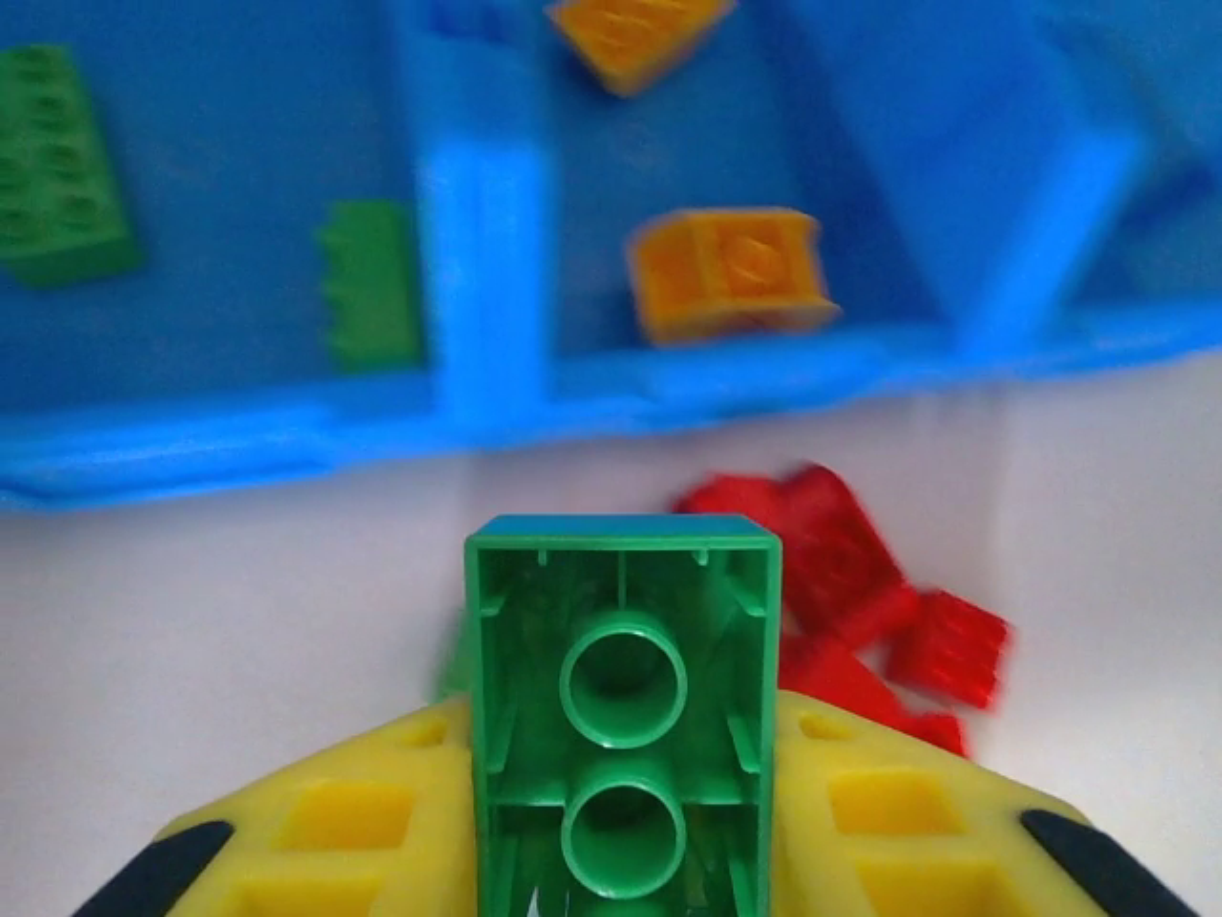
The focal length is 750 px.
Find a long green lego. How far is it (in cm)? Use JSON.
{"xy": [625, 631], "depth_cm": 7.4}
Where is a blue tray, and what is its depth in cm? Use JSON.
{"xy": [1012, 191], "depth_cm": 19.4}
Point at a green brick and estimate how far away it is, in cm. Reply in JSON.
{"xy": [371, 287], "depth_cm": 20.8}
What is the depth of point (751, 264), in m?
0.230
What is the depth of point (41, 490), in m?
0.175
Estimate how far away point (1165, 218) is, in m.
0.301
